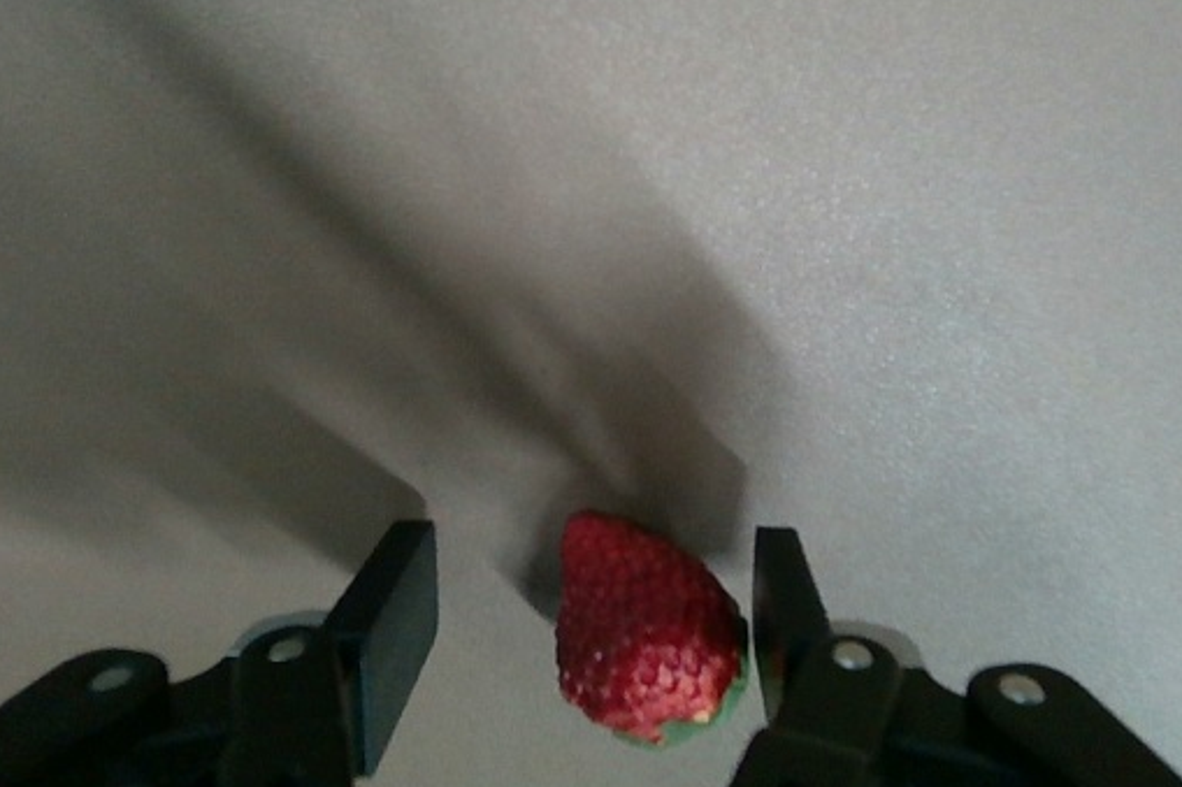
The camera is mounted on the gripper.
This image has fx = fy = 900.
> I'd like the distance from the camera to the strawberry.
134 mm from the camera.
> What width must the gripper clear to close on the strawberry?
It measures about 29 mm.
